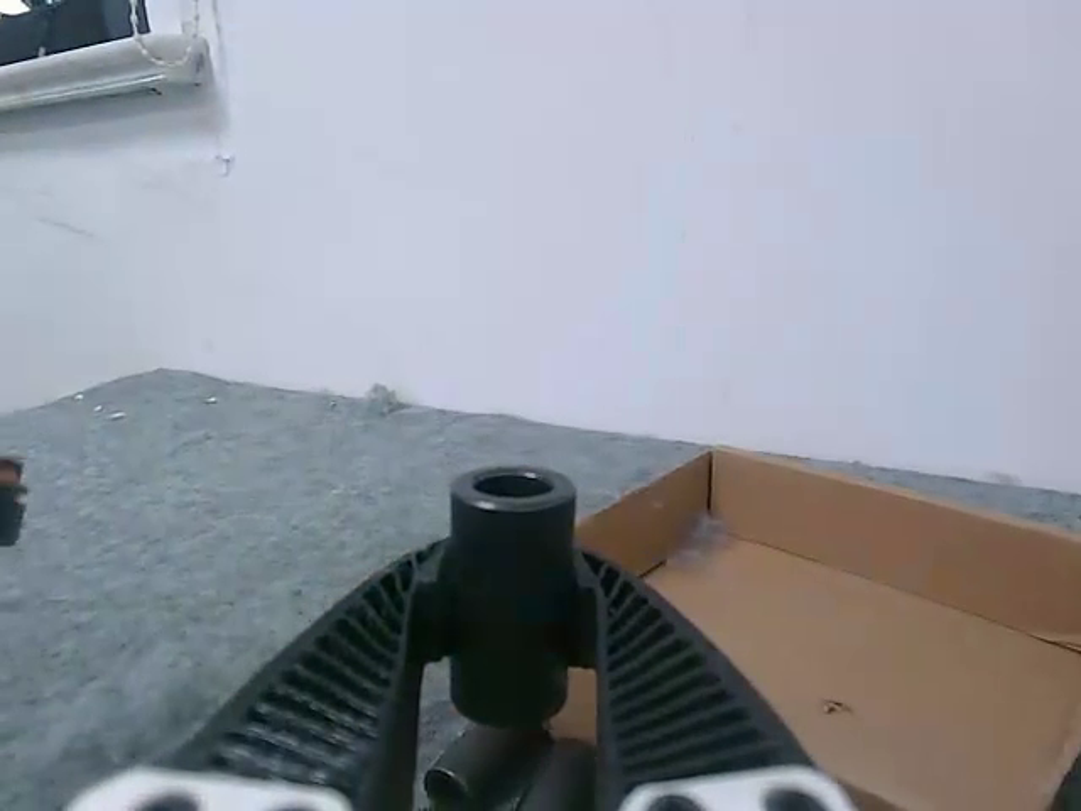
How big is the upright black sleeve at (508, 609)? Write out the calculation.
Actual span ≈ 4.0 cm
Endpoints: (508, 467), (508, 727)
Span in the image = 727 - 467 = 260 px
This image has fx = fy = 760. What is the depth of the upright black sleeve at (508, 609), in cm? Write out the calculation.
Depth = focal length × actual span / span in the image = 760 × 4.0 / 260 = 11.7 cm
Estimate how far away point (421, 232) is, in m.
0.549
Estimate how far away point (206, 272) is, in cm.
66.4
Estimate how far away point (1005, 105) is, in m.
0.365
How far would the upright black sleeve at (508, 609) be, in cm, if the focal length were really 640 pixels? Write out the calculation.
Depth = focal length × actual span / span in the image = 640 × 4.0 / 260 = 9.8 cm
